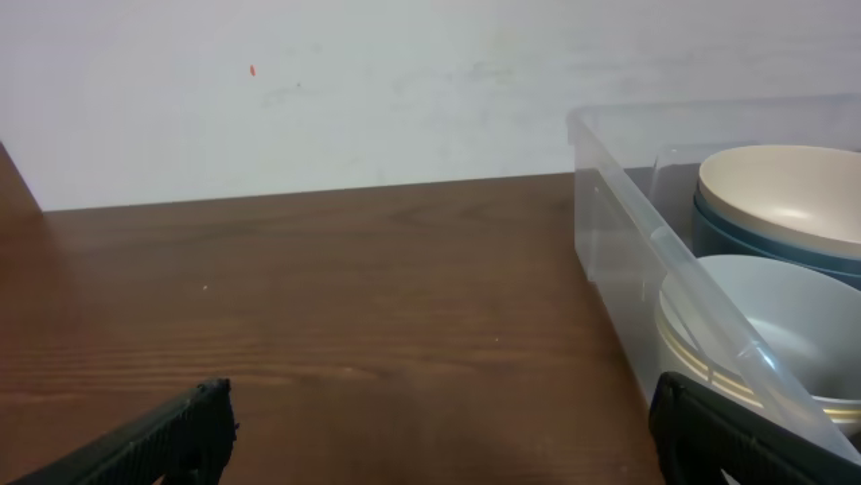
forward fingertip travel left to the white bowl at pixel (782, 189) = 296 millimetres.
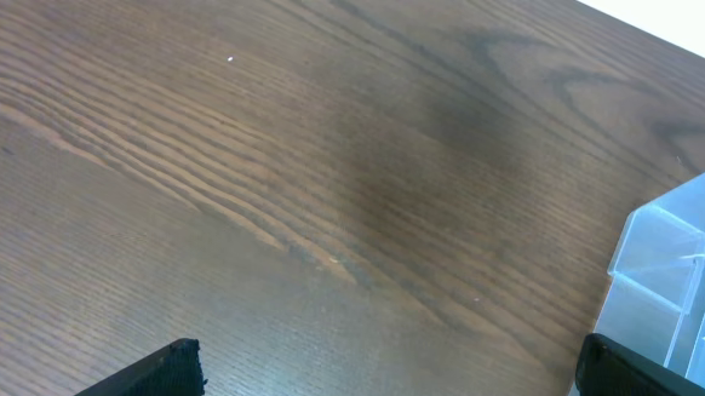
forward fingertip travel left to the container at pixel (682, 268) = 210 millimetres.
